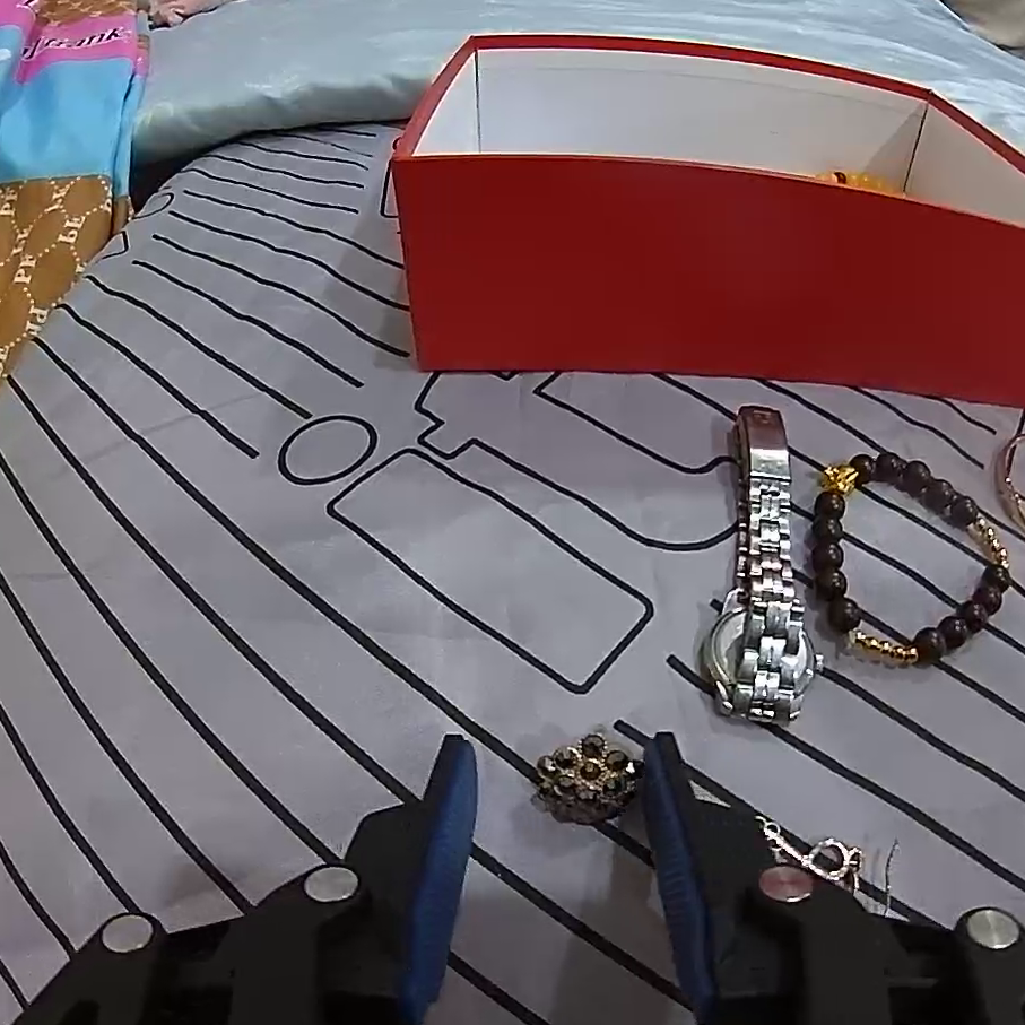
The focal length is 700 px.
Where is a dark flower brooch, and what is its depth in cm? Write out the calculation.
Position in the image: (588, 790)
Opposite edges: (569, 743), (604, 822)
Span in pixels = √((604 - 569)² + (822 - 743)²) = 86 px
Real span ≈ 1.6 cm
Distance = focal length × real span / span in pixels = 700 × 1.6 / 86 = 13.0 cm
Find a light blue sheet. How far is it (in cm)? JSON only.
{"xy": [441, 28], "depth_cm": 35.5}
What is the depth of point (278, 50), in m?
0.34
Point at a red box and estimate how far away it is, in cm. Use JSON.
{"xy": [735, 288], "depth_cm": 16.7}
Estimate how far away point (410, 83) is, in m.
0.30
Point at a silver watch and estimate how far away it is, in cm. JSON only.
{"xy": [765, 582], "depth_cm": 14.8}
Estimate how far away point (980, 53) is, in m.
0.66
